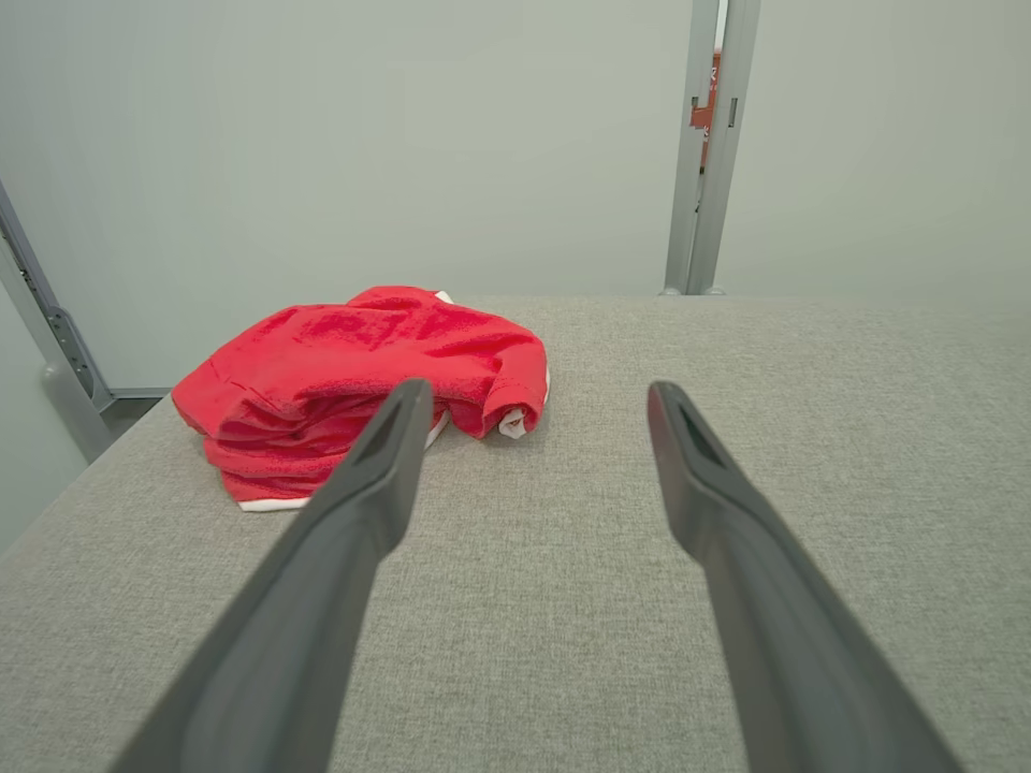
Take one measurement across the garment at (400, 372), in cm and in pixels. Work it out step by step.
Actual span ~ 18.6 cm
Edge pixels: (204, 435), (529, 331)
Span in pixels = sqrt((529 - 204)**2 + (435 - 331)**2) = 341 px
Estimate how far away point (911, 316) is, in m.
0.414
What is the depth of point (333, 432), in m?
0.269
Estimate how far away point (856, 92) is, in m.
0.644
